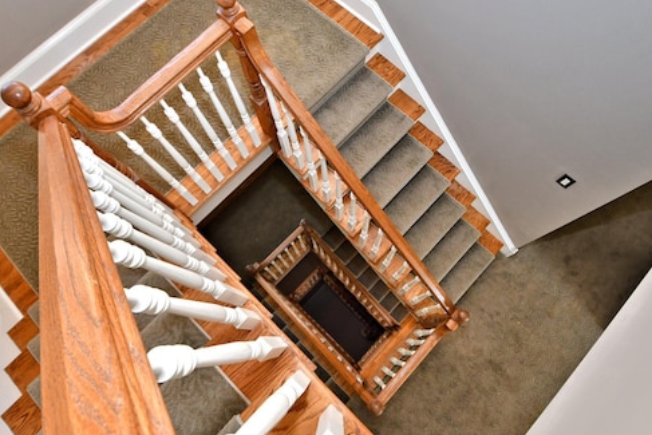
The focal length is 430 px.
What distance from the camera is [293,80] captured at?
2.43 m

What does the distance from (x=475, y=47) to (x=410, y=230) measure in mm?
1309

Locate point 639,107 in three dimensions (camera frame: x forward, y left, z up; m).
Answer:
(1.96, -1.43, 0.50)

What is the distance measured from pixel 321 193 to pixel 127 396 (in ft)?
5.95

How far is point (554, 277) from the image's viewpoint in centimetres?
327

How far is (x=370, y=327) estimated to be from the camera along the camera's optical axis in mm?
3969

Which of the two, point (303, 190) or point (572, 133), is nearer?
point (572, 133)

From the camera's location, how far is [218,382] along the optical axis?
1357 mm

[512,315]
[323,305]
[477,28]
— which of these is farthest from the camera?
[323,305]

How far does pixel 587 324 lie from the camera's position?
313cm

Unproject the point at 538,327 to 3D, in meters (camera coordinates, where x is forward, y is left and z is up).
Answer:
(3.16, -1.61, -0.83)

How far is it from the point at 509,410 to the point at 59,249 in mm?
3117

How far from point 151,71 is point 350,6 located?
4.13ft

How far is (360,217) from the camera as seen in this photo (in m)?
2.45

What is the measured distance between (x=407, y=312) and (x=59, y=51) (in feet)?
9.86

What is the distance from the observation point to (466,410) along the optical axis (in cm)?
296

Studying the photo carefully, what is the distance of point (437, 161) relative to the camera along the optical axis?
3164 mm

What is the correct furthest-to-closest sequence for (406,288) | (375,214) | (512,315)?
(512,315) > (406,288) > (375,214)

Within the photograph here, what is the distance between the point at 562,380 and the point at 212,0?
3.46 meters

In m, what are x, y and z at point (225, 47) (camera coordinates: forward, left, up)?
(2.46, 0.55, 0.94)

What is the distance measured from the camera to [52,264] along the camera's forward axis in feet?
2.34
